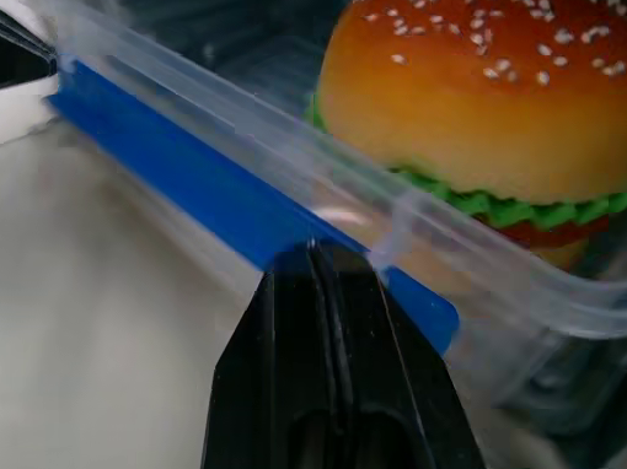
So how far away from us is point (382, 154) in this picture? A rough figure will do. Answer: That's 13 centimetres.
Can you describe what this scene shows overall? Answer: A close-up view shows a clear plastic container with a blue strip along its side, resting near a pale surface. Inside it is what looks like a toy hamburger with a seeded bun and green lettuce. Dark gripper fingers reach into view from the bottom and the upper left.
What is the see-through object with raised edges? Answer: It is a clear plastic container.
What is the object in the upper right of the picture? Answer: It is a hamburger, probably a toy one.
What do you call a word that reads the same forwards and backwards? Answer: A palindrome
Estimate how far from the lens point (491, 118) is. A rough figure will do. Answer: Depth: 12 centimetres.
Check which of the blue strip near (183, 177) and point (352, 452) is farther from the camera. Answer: Probably the blue strip near (183, 177).
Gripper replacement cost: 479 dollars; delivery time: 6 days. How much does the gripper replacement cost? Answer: 479 dollars
